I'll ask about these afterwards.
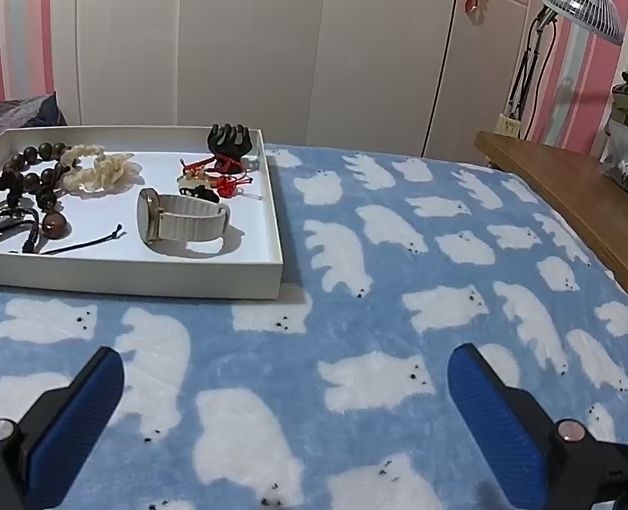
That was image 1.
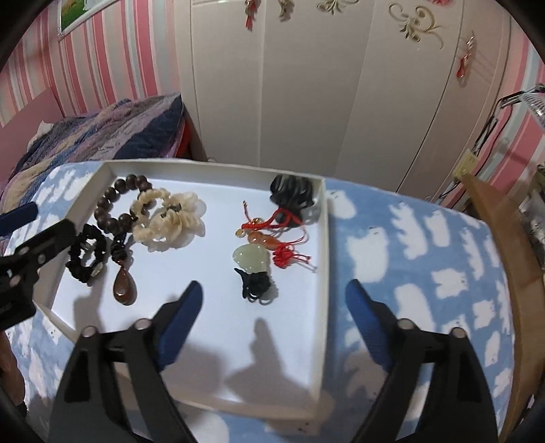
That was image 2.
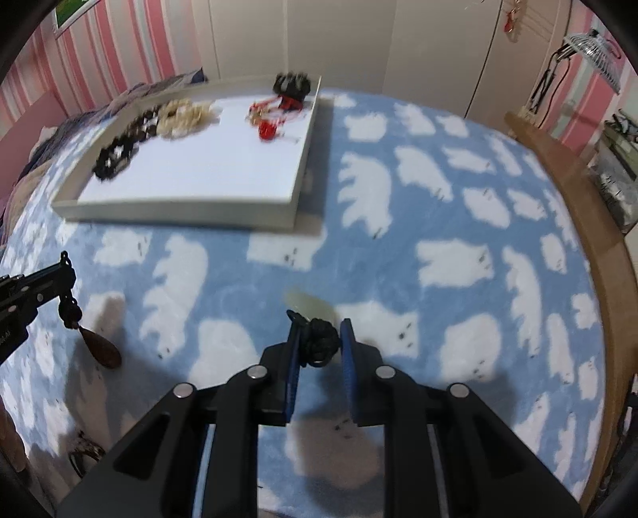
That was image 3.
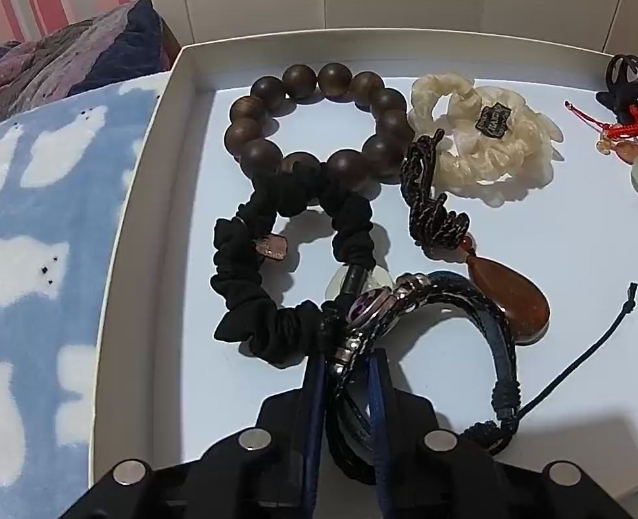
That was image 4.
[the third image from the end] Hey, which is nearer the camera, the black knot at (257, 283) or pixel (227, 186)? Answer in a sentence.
That's the black knot at (257, 283).
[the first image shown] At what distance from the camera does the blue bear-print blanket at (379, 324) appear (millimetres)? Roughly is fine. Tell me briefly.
282 millimeters from the camera.
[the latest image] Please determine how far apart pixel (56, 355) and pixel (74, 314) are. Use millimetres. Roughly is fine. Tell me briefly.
approx 19 millimeters
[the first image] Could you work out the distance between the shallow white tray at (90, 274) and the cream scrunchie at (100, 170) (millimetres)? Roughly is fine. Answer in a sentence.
My estimate is 144 millimeters.
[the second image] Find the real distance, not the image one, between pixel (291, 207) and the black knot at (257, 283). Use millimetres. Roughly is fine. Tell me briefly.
Roughly 89 millimeters in a straight line.
